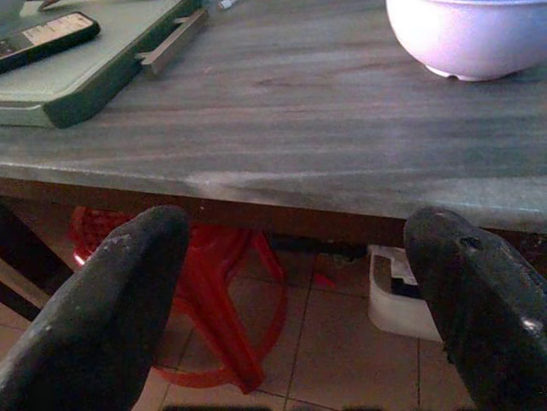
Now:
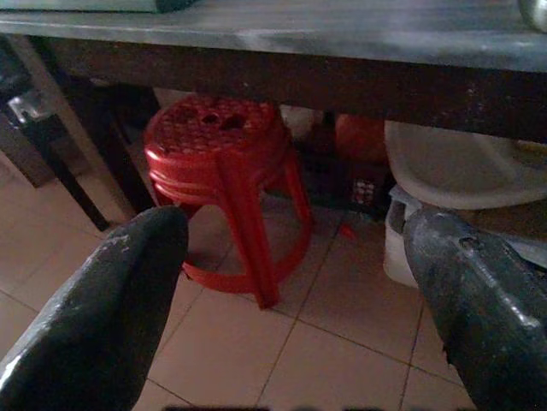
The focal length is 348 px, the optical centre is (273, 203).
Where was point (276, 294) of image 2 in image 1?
[260, 374]
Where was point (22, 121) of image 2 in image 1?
out of view
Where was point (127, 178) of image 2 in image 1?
[55, 284]
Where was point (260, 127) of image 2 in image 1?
hidden
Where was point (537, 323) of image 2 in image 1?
on the gripper
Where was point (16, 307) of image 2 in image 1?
out of view
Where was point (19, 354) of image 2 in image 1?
on the gripper
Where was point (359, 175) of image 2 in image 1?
hidden
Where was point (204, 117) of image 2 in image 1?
hidden
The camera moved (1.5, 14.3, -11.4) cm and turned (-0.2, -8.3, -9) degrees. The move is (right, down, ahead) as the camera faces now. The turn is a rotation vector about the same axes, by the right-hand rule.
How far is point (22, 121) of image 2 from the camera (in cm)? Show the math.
In image 1: out of view, so can't triangulate
Depth by eye: about 85.9 cm
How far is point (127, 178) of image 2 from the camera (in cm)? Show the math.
In image 1: (55, 284)
Lens distortion: small
Corrected for the turn = (55, 284) rotated by (0.2, 8.3, 9) degrees = (111, 248)
Disparity in y = 248 - 178 = 70 px
Pixels from centre = 248 - 203 = 45 px
Depth = (focal length * move down - pixels from centre * move ahead) / disparity = (348 * 14.3 - 45 * (-11.4)) / 70 = (4976.4 - (-513)) / 70 = 5489.4 / 70 = 78.4 cm
